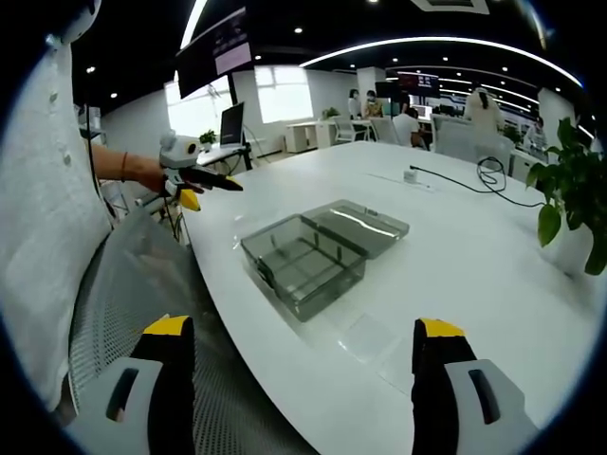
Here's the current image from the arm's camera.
What is the depth value of point (377, 362)? No need to be exact.
around 166mm
What is the direct line distance between point (221, 256) and point (326, 368)? No need to be exact.
around 280mm
Where along the depth axis is point (326, 368), counting from the camera? No need to be exact.
around 172mm
Estimate depth: point (271, 84). No need to be exact.
around 4377mm
camera to point (200, 347) distance pls
No need to be exact.
around 178mm
Say the depth of point (221, 256). No need to be exact.
around 362mm
Could you check which is nearer to the camera, point (203, 283) or point (177, 122)?
point (203, 283)
